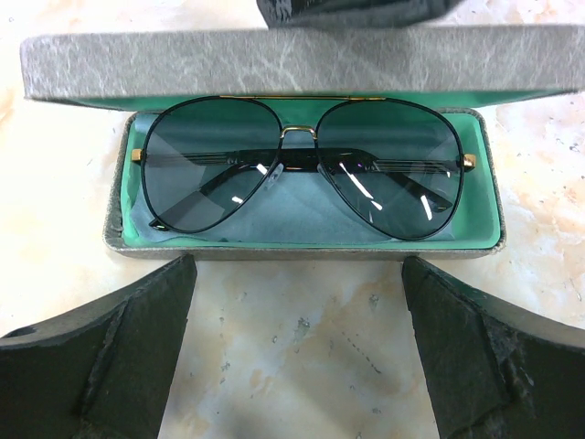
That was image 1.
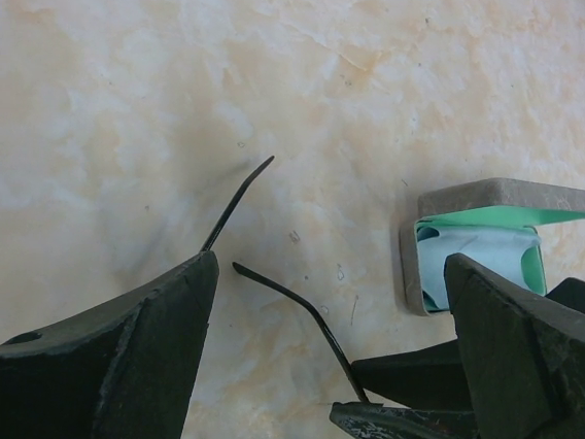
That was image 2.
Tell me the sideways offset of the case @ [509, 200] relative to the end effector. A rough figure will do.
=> right: 4in
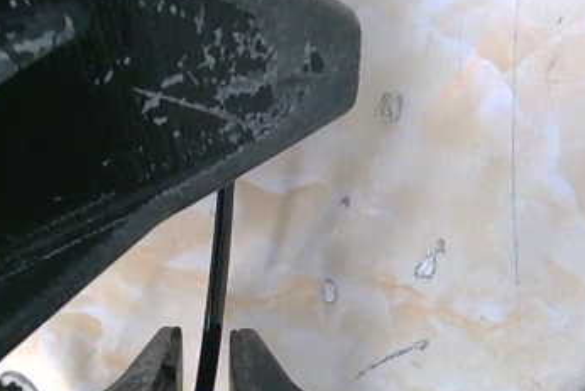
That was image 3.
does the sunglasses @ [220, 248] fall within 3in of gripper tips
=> yes
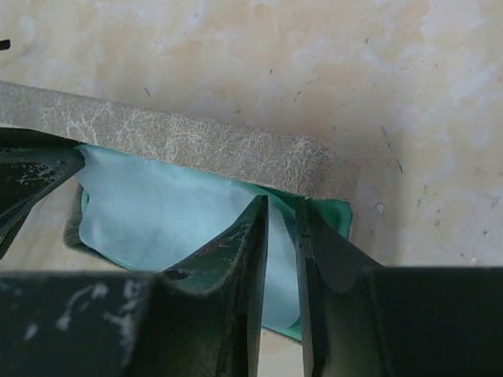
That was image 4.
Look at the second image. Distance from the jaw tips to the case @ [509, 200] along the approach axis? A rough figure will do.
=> ~3in
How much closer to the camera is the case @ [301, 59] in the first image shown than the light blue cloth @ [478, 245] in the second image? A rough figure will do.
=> 8in
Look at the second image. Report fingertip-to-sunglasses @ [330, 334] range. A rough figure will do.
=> ~4in
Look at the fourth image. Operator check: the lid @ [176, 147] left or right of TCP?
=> left
